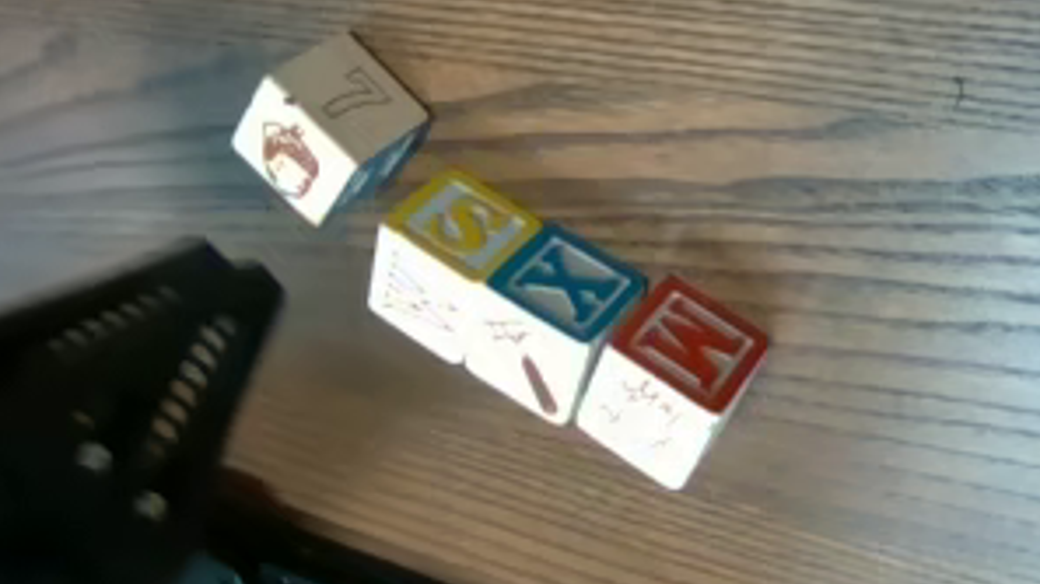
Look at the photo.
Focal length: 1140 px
width (the red-faced cube seen at (681, 354)): 3.1 centimetres
the red-faced cube seen at (681, 354) depth from viewpoint: 25.5 centimetres
